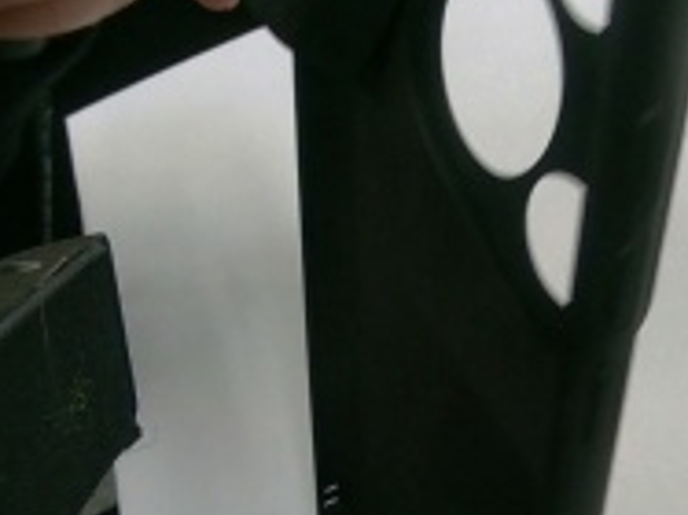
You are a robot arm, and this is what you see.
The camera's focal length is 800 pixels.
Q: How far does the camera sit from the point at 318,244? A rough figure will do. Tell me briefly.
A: From where the picture was taken, the point at 318,244 is about 15cm away.
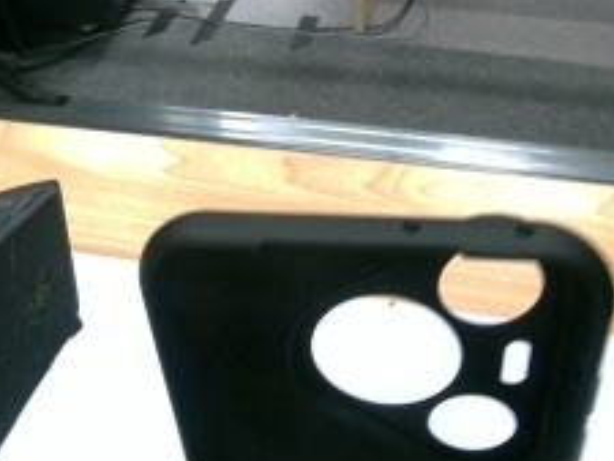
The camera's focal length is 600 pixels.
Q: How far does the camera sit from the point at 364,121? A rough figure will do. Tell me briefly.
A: From where the picture was taken, the point at 364,121 is about 129cm away.
